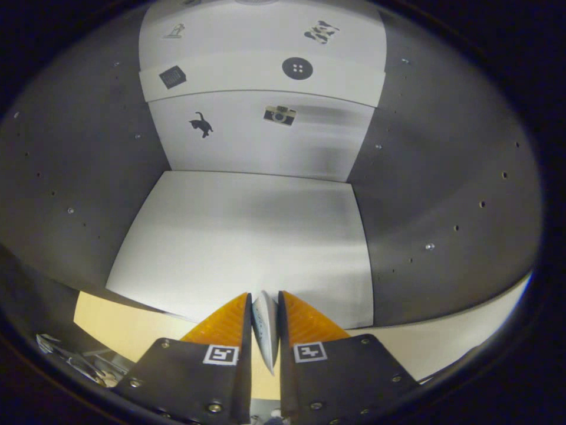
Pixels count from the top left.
Prompt: What's the straight distance from the white floor panel @ (243, 242) over to pixel (213, 226)? (in centimeters) No need to be exact. Write numbers in words.
Response: five centimetres

Prompt: How far away does the white floor panel @ (243, 242) sit from the point where this was shot? (in centimeters) No need to be exact. Write numbers in words.
Response: twenty-five centimetres

Prompt: How far is pixel (181, 214) from where the picture was taken? (in centimeters) No need to be exact. Write numbers in words.
Response: twenty-seven centimetres

Prompt: Find the depth of pixel (285, 123). (in centimeters) No need to be exact. Write numbers in words.
Response: twenty-eight centimetres

Prompt: Give me the depth of the white back wall @ (260, 141). (in centimeters) No need to be exact. Write numbers in words.
Response: thirty-one centimetres

Prompt: I need the actual distance from pixel (336, 97) to the white shelf strip @ (260, 77), not the on-screen one. (in centimeters) No need to be exact. Write numbers in words.
Response: eleven centimetres

Prompt: What distance is there between the white back wall @ (260, 141) and pixel (181, 214)? (in centimeters) No need to be exact. Write numbers in words.
Response: nineteen centimetres

